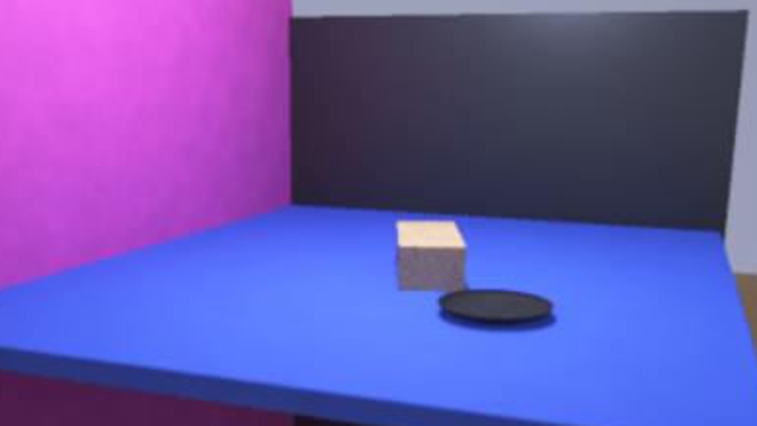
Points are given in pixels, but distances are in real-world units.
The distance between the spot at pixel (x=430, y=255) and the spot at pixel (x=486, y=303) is 12.2 centimetres.
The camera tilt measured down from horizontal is 8°.
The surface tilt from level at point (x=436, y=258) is 90°.
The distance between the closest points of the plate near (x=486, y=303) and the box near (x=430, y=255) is 5.2 centimetres.
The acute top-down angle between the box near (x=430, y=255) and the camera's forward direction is 1°.
